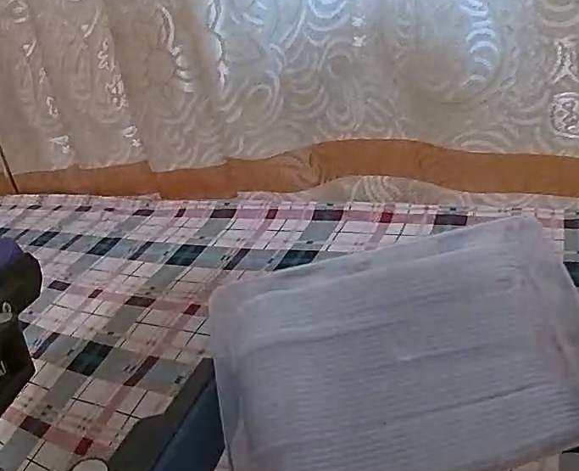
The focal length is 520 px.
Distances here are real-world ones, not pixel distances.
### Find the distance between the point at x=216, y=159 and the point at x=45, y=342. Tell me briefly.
About 19.4 cm.

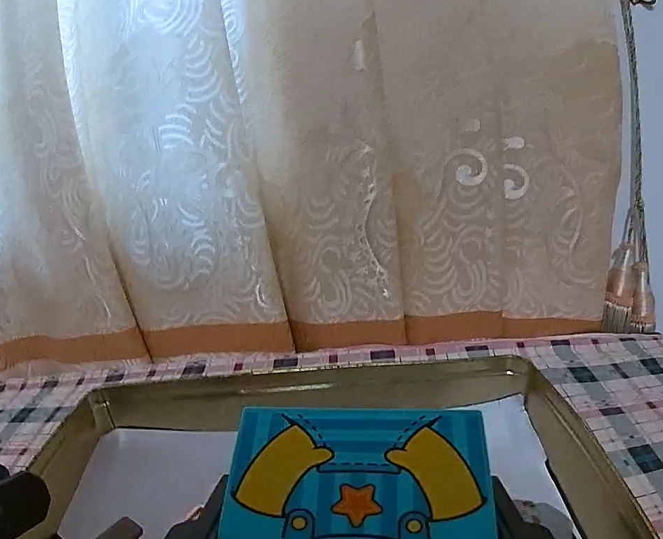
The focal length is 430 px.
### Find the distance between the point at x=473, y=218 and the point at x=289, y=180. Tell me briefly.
About 15.1 cm.

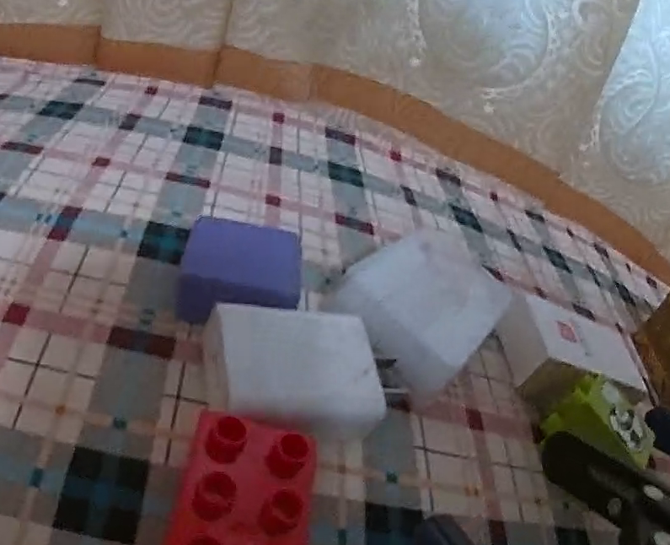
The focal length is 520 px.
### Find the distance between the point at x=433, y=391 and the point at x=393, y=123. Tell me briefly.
About 26.3 cm.

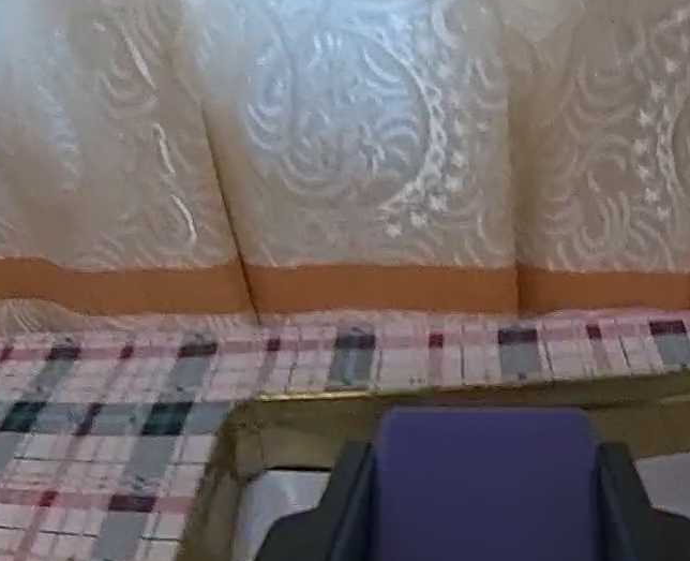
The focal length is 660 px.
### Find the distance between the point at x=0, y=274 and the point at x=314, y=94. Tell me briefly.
About 24.7 cm.

